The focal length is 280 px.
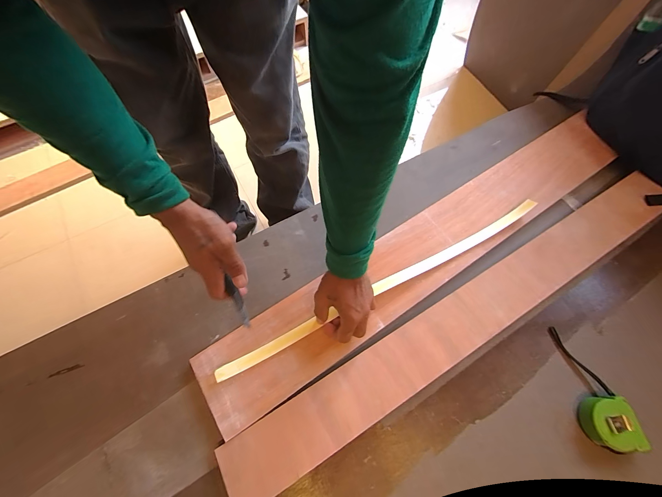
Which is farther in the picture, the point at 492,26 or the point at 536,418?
the point at 492,26

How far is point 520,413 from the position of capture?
0.466m

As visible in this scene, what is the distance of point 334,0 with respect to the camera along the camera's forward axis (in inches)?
6.90

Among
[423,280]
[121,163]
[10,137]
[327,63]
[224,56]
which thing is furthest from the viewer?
[10,137]

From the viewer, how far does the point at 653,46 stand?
23.27 inches

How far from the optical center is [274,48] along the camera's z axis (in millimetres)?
428

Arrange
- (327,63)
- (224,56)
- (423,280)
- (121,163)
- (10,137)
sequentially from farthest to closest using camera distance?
(10,137) → (423,280) → (224,56) → (121,163) → (327,63)

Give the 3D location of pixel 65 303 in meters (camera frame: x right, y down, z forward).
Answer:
(-0.830, 0.173, 0.870)

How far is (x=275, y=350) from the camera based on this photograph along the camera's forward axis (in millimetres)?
482

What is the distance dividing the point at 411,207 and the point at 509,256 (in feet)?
0.768

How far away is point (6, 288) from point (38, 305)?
0.422 ft

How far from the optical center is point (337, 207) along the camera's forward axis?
0.331 m

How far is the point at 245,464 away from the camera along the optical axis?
42.1cm

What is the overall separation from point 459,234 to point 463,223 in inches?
1.24

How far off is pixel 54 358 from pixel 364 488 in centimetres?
56.9

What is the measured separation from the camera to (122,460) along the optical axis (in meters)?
0.439

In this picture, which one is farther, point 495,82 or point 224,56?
point 495,82

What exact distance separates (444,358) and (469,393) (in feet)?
0.255

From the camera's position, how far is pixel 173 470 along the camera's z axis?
436 mm

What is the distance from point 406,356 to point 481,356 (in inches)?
5.65

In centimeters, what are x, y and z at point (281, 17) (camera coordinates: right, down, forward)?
(-7.1, -33.1, 39.9)

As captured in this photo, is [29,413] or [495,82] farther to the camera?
[495,82]

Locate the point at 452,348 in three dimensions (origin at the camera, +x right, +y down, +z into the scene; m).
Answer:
(0.211, 0.174, 0.483)
